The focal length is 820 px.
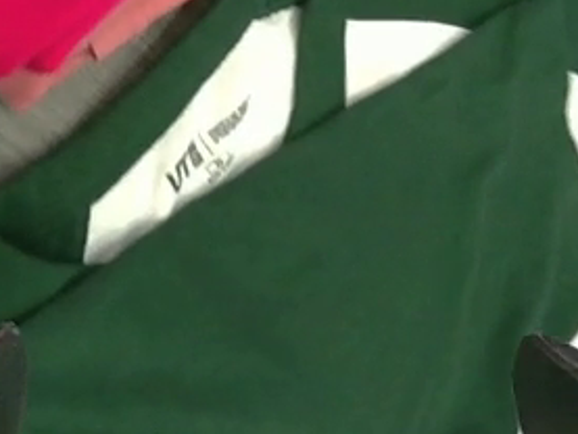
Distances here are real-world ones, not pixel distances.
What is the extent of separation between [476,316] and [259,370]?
12.6 cm

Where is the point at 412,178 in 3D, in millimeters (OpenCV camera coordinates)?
(55, -17, 368)

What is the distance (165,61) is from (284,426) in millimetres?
153

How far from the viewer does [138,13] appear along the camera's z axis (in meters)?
0.27

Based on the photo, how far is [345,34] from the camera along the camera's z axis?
13.57 inches

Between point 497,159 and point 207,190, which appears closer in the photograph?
point 207,190

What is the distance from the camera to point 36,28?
0.21 metres

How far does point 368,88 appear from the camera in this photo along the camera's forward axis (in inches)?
13.94

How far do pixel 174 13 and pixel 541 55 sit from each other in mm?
214

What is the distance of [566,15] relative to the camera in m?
0.44

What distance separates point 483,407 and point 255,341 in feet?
0.48

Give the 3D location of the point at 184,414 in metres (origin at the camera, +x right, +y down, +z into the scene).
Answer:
(-0.039, 0.074, 0.306)

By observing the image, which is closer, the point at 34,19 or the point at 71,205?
the point at 34,19

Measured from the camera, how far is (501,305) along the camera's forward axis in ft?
1.33

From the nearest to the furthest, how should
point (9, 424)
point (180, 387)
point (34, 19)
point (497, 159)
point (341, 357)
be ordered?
point (9, 424), point (34, 19), point (180, 387), point (341, 357), point (497, 159)

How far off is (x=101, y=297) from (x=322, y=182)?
10.5 cm

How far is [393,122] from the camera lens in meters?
0.36

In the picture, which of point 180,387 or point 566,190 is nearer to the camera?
point 180,387

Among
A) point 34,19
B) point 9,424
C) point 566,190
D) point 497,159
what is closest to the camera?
point 9,424

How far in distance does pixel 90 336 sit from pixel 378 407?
0.473 ft

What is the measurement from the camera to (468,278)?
1.282 feet

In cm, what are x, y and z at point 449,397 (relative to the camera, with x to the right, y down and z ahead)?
(7.7, 8.7, 39.1)

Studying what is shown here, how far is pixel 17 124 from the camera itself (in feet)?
0.88
